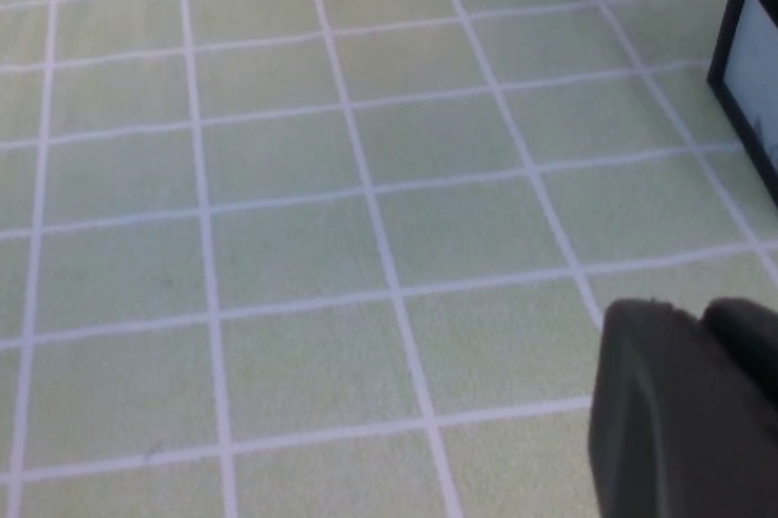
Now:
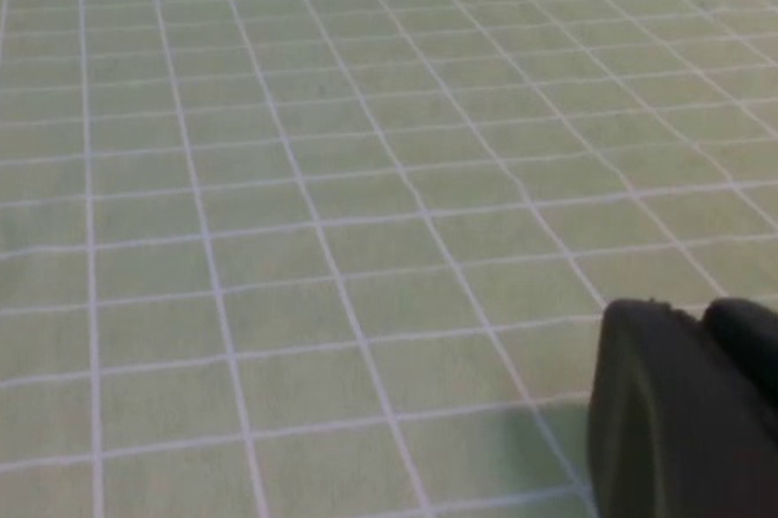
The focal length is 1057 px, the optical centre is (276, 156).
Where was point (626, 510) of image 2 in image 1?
on the gripper
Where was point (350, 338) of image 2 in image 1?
[449, 13]
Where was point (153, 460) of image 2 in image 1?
[252, 128]
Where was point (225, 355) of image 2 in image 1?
[321, 32]
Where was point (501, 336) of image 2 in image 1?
[614, 8]
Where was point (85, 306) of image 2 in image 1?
out of view
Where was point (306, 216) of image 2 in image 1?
out of view
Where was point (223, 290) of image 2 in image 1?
out of view
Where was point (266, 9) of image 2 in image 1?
out of view
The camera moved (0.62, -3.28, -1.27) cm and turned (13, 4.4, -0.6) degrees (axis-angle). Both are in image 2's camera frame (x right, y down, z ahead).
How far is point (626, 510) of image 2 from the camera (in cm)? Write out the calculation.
Same point in image 1: it moves with the camera, so can't triangulate
Depth ≈ 10.2 cm
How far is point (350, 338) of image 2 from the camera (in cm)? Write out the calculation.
Same point in image 1: (449, 13)
Lens distortion: small
With the camera's turn undone = (449, 13) rotated by (-13, -4.4, 0.6) degrees = (366, 256)
Parallax in y = 256 − 338 = -82 px
Pixels from centre = 256 − 156 = 100 px
Depth = (focal length × move down − pixels from centre × move ahead) ÷ parallax = (1057 × (-3.28) − 100 × (-1.27)) ÷ (-82) = (-3466.96 − (-127)) ÷ (-82) = -3339.96 ÷ (-82) = 40.7 cm
